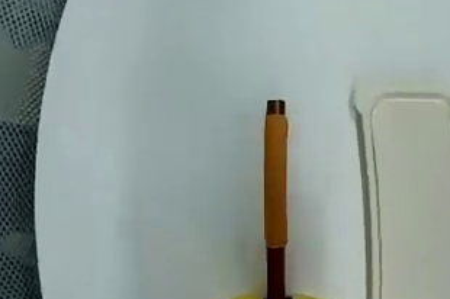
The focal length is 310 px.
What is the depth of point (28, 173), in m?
0.149
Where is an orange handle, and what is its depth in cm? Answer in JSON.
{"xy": [276, 122], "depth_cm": 12.8}
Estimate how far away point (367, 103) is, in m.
0.135
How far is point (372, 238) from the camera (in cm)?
12.6
